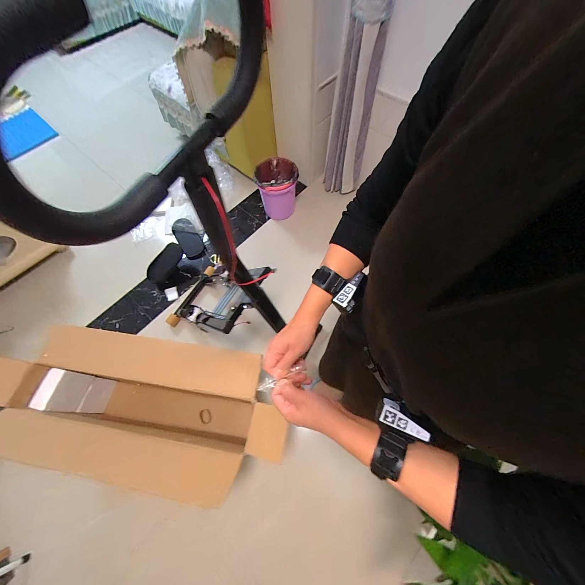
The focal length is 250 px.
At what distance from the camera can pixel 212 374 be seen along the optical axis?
89.2 cm

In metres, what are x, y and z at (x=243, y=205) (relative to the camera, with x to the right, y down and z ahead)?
(-0.328, -0.583, 1.697)

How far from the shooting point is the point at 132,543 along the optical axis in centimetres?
125.0

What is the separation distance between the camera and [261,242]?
1.676 meters

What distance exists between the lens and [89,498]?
128.3cm

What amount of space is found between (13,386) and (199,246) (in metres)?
0.976

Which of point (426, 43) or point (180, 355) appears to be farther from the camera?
point (426, 43)

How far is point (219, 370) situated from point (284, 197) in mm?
1030

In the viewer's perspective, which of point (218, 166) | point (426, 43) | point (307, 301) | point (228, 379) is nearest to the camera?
point (307, 301)

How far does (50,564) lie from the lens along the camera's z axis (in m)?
1.073

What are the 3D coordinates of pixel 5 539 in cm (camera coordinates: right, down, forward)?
(-118.0, 101.5, 104.0)

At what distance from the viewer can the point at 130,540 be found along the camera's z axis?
4.121 ft

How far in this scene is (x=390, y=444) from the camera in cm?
33.3

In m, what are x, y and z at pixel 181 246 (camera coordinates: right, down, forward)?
(-0.647, -0.269, 1.480)

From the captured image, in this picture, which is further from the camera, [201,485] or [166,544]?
[166,544]

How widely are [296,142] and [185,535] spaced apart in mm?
2286

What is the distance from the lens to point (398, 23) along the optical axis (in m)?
1.013

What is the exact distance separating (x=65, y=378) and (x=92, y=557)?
0.858 m

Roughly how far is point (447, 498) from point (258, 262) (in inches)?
62.53

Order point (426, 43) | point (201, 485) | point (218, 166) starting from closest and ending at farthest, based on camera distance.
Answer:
point (201, 485) < point (426, 43) < point (218, 166)

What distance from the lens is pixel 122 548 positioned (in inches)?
48.19

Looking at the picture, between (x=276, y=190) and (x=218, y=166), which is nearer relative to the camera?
(x=276, y=190)

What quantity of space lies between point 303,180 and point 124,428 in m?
1.682
